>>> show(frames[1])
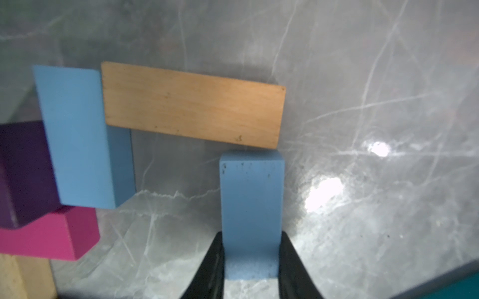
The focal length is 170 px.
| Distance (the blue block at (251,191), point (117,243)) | 3.8 inches |
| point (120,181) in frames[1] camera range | 3.4 inches |
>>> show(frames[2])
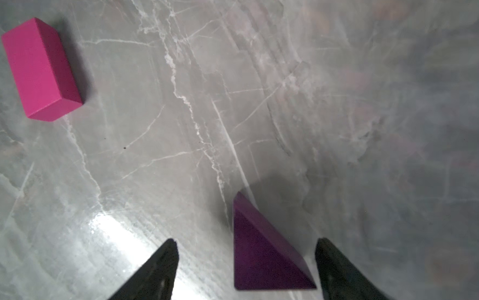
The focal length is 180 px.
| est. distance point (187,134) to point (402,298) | 6.7 inches |
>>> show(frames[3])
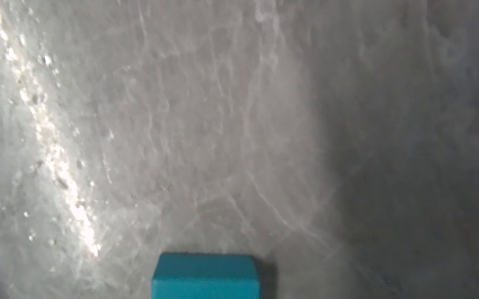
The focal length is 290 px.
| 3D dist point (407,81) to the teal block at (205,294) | 2.9 inches |
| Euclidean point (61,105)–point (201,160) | 1.6 inches |
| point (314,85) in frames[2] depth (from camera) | 5.0 inches |
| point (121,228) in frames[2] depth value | 5.0 inches |
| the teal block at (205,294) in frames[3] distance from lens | 2.8 inches |
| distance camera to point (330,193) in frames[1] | 3.6 inches |
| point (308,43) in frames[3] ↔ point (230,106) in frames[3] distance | 0.9 inches |
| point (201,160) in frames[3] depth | 3.1 inches |
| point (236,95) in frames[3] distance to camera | 3.1 inches |
